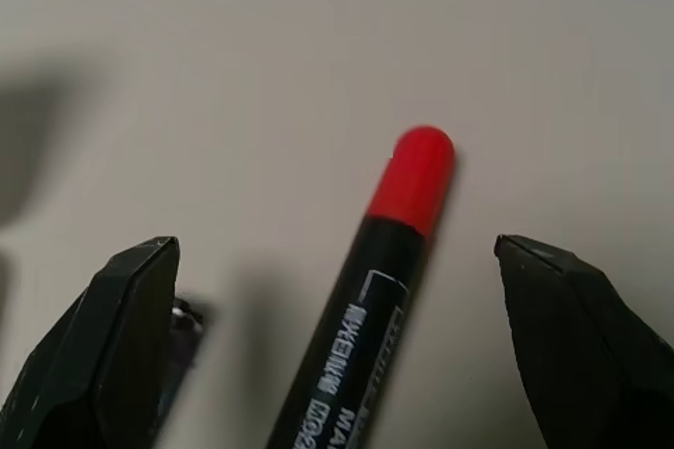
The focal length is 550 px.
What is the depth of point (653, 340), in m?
0.081
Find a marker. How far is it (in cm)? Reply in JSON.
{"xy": [326, 413], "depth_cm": 11.5}
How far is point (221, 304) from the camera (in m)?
0.150
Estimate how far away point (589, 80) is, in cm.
16.1
